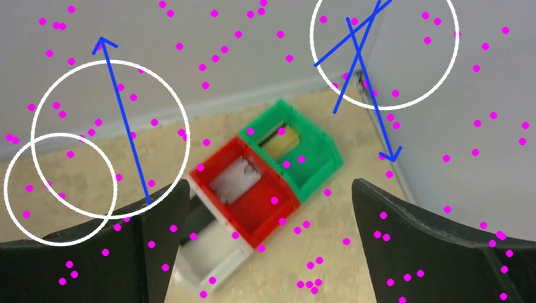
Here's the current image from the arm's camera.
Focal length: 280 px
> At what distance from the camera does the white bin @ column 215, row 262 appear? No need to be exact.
0.52 meters
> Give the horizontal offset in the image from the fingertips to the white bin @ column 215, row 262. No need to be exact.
Left by 0.11 meters
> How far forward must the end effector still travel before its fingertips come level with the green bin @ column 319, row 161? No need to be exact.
0.27 meters
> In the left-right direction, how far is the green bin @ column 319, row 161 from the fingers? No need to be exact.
Right by 0.10 meters
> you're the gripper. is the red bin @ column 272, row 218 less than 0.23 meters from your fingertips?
No
